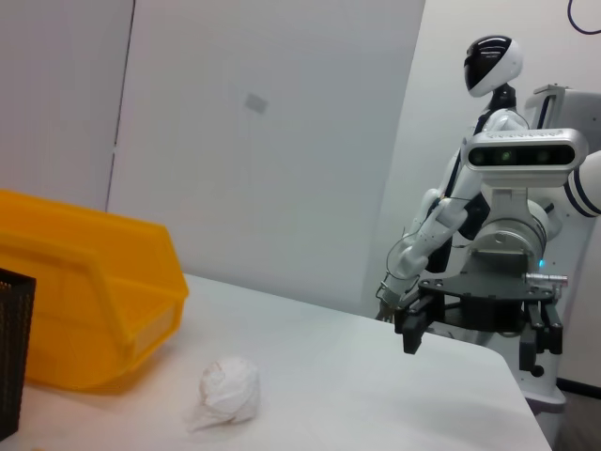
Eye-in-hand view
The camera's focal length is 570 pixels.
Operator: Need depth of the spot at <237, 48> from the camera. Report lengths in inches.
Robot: 31.6 in
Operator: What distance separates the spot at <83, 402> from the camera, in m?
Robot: 0.444 m
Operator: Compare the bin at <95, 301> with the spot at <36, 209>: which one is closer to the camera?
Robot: the bin at <95, 301>
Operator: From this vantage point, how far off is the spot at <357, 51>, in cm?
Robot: 78.5 cm
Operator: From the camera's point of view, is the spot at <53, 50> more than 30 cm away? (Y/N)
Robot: Y
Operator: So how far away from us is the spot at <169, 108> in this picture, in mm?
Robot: 824 mm
